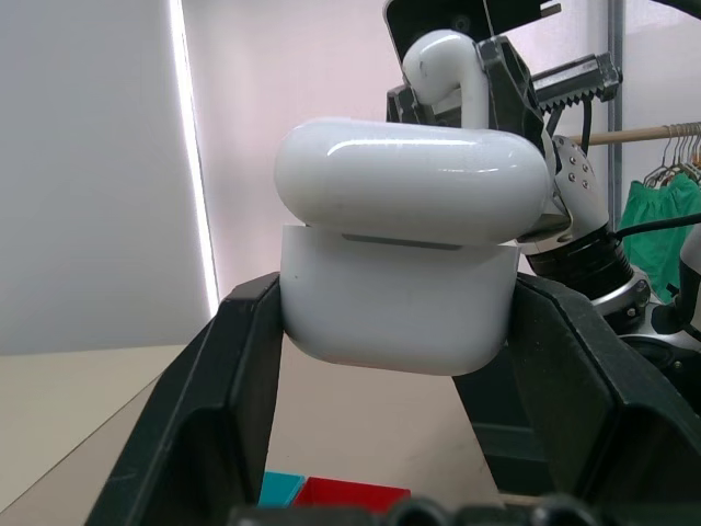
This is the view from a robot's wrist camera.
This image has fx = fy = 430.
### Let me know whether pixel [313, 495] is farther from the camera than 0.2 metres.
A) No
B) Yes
B

